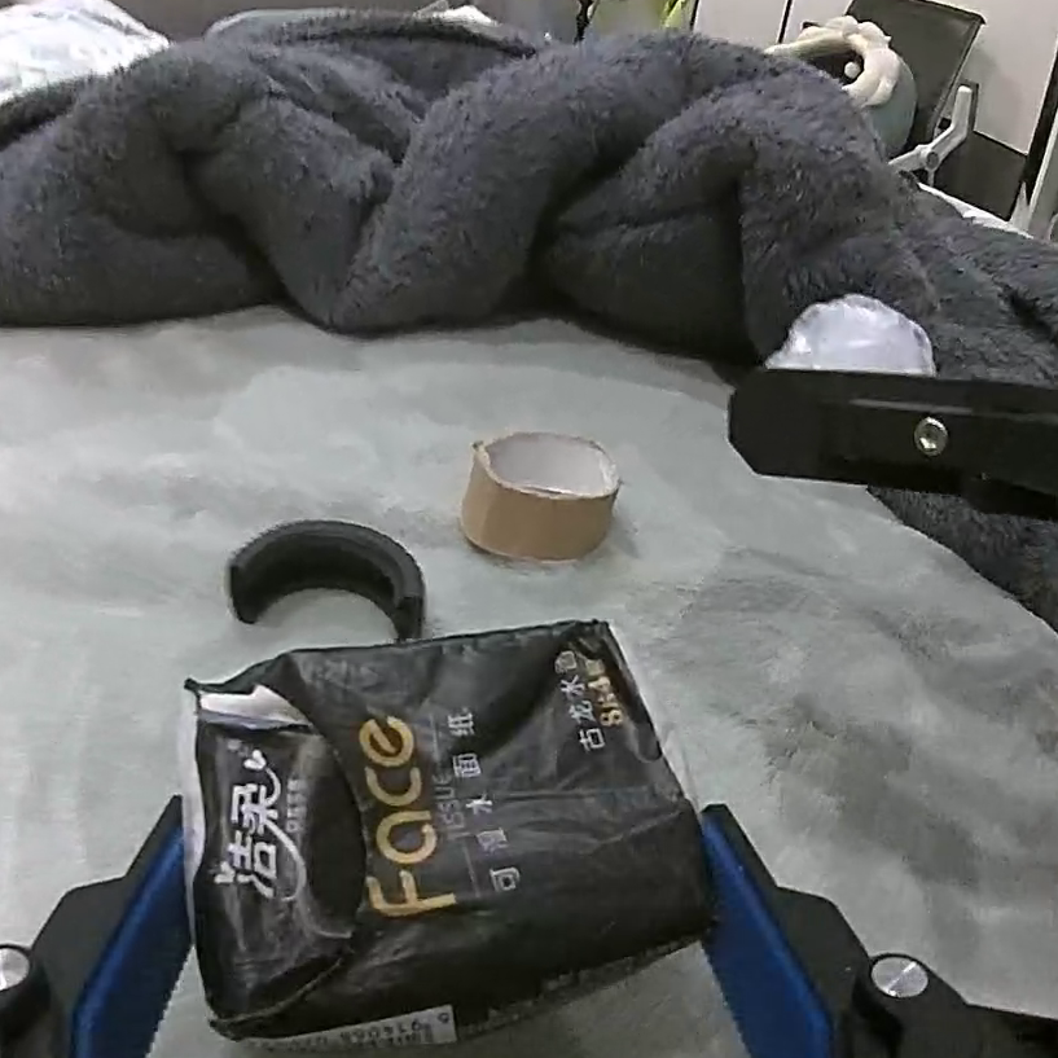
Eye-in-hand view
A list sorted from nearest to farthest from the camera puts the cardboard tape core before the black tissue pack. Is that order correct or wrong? wrong
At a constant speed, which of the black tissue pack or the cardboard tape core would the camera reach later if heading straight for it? the cardboard tape core
